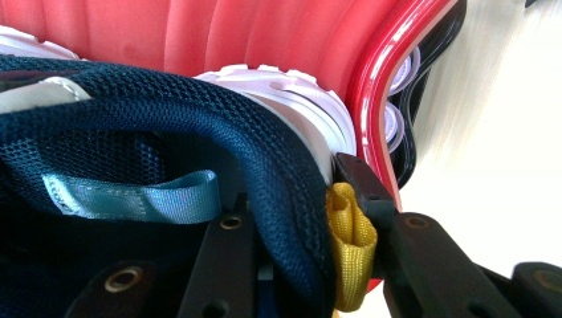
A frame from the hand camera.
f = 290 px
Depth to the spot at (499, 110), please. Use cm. 37.4 centimeters
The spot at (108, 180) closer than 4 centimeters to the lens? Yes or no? no
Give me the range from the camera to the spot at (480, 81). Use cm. 37.6 centimeters
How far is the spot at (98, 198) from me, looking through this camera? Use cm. 8.7 centimeters
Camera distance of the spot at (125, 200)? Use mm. 88 millimeters
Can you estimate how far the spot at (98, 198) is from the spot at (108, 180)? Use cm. 0.6 centimeters
